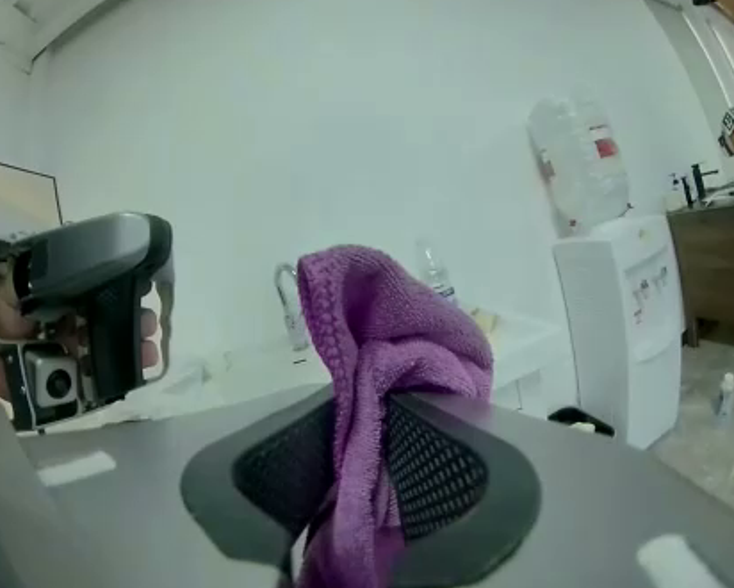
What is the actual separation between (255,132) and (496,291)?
38.94 inches

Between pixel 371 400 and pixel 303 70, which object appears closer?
pixel 371 400

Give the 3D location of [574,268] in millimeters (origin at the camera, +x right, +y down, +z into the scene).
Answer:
(696, -67, 767)

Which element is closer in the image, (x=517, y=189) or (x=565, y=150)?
(x=565, y=150)

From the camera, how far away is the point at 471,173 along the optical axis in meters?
0.81

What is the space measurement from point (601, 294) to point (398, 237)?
26.44 inches

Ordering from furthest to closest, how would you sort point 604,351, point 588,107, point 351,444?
1. point 604,351
2. point 588,107
3. point 351,444

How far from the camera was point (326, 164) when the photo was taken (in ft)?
2.63

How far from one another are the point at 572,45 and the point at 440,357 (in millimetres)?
1621

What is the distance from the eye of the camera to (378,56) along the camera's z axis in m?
0.75

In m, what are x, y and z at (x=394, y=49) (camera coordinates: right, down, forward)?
(0.100, -0.898, 0.748)

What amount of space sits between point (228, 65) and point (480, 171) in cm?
103.6

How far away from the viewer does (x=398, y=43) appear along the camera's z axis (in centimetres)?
74.5

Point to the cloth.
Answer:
(382,337)

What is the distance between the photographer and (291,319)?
81.7cm

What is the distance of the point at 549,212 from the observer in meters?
0.83

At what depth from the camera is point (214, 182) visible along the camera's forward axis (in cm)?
80.0

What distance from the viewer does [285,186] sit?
2.647 ft

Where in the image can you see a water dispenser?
(617, 319)
